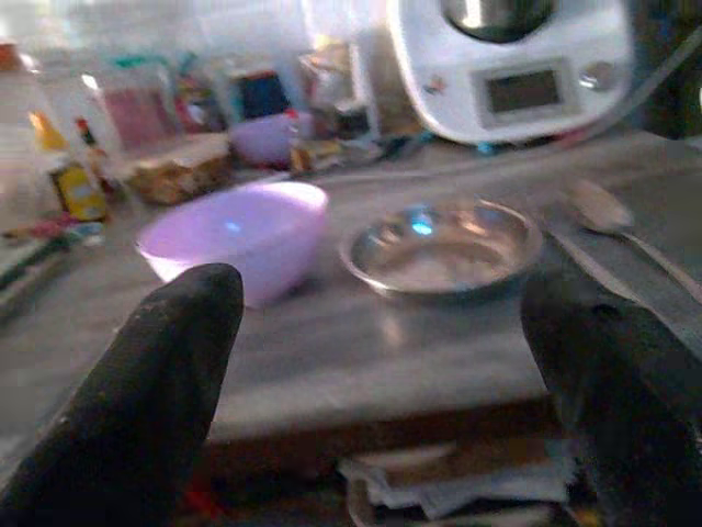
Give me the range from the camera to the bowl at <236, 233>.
38.0 centimeters
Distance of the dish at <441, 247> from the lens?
35.4 centimeters
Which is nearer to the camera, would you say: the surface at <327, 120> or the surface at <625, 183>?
The surface at <625, 183>
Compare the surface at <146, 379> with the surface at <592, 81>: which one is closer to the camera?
The surface at <146, 379>
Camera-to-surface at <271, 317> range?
32.9 centimeters
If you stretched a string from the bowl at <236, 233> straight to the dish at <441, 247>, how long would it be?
17.2 centimeters
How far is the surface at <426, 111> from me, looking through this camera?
57.4 centimeters
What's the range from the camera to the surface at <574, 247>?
33.4 centimeters
